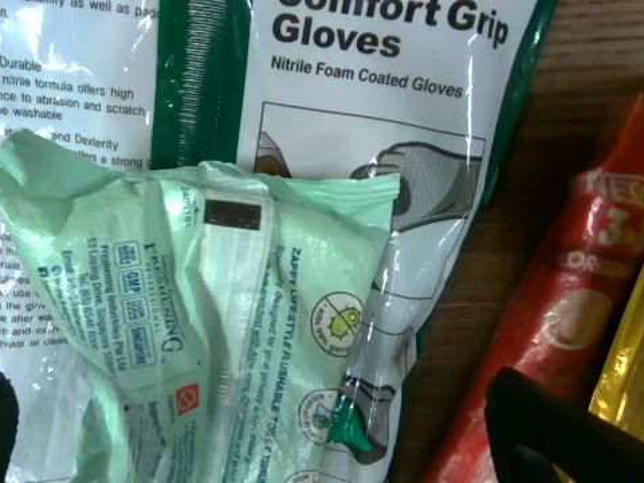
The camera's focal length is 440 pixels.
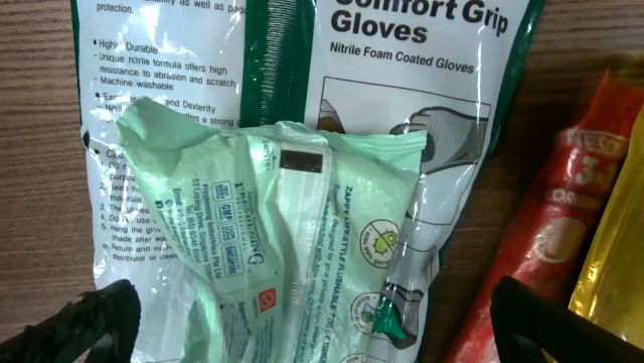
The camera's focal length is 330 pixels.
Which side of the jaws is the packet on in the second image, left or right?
right
